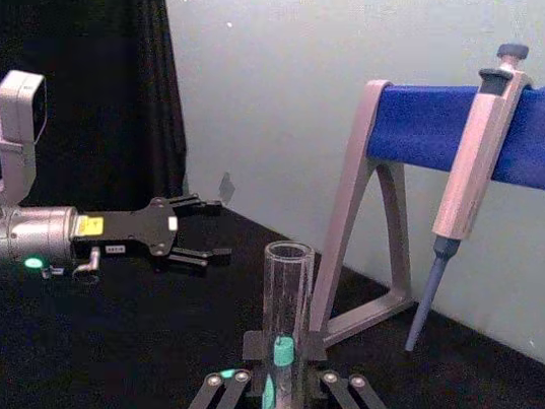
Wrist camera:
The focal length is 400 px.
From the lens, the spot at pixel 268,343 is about 14.0 centimetres away.
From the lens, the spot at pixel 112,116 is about 94.0 centimetres away.
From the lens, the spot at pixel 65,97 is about 86.8 centimetres away.
